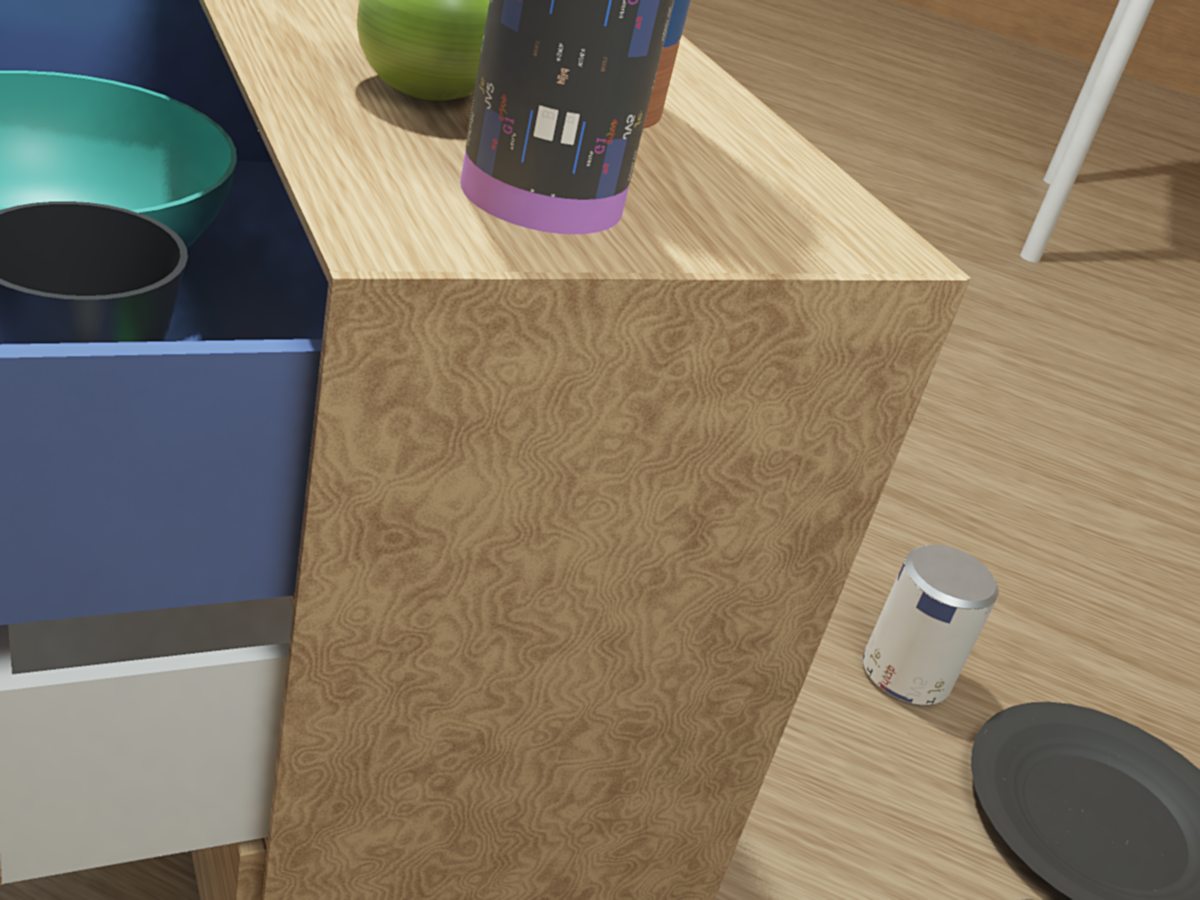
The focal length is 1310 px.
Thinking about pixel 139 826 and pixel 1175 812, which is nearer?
pixel 139 826

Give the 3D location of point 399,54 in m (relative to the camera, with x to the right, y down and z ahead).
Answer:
(-0.087, -0.172, 0.569)

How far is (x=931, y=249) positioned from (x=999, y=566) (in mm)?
702

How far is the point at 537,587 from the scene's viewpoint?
574 mm

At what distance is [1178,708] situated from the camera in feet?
3.62

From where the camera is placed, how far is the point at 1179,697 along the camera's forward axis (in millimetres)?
1115

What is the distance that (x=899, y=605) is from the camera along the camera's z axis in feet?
3.30

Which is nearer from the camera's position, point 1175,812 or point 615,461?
point 615,461

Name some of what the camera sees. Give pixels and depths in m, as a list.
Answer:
- cup [86, 266]: 0.619 m

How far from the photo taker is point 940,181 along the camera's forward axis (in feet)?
6.82

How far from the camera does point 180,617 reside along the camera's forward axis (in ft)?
2.36

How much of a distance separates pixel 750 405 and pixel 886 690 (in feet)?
1.78

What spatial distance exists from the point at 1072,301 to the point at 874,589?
82.2 centimetres

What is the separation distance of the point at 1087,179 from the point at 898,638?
1.51 m

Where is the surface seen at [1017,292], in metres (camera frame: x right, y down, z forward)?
(0.565, -0.213, 1.772)

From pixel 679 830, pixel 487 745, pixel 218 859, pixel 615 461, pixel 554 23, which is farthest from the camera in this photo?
pixel 679 830

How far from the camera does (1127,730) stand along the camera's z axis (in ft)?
3.41

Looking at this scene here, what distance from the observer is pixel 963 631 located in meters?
0.99
